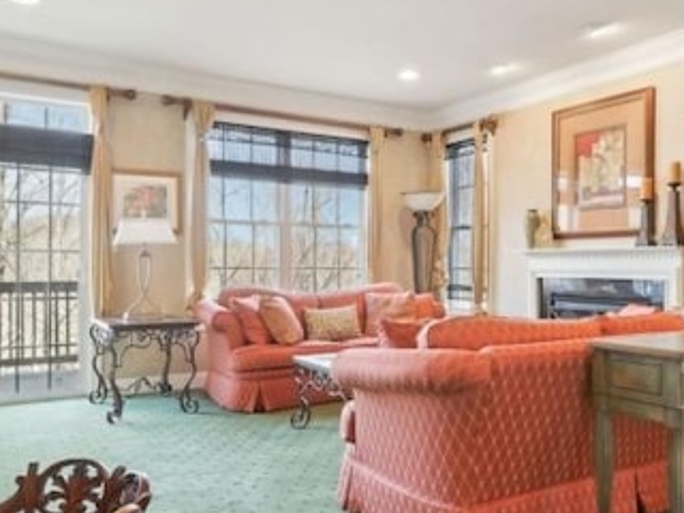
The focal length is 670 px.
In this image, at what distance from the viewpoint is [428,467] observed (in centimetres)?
255

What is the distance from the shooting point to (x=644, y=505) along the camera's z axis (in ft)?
9.41

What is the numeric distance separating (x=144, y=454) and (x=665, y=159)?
4289 millimetres

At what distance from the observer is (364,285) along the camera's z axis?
278 inches

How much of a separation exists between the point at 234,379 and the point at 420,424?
113 inches

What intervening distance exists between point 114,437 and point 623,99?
462 centimetres

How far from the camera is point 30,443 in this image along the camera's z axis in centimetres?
428

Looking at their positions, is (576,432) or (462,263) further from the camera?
(462,263)

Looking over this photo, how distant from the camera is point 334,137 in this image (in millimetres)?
7049

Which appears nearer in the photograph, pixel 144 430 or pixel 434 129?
pixel 144 430

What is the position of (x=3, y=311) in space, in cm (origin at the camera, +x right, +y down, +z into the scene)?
(-279, 46, 562)

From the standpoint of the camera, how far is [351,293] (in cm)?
632

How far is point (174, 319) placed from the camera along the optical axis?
531cm

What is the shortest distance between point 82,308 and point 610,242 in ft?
14.9

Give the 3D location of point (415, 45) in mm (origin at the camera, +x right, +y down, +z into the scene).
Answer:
(593, -1664, 5288)

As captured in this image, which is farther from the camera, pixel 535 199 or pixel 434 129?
pixel 434 129

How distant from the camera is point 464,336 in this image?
2546 millimetres

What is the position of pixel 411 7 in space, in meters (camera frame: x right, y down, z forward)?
(0.47, -1.67, 4.49)

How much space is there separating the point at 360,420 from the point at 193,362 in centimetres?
293

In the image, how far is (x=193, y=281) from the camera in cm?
614

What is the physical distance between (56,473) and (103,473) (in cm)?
15

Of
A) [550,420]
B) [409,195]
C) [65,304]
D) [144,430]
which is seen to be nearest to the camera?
[550,420]

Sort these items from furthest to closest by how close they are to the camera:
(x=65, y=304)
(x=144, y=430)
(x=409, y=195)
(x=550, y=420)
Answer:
(x=409, y=195)
(x=65, y=304)
(x=144, y=430)
(x=550, y=420)
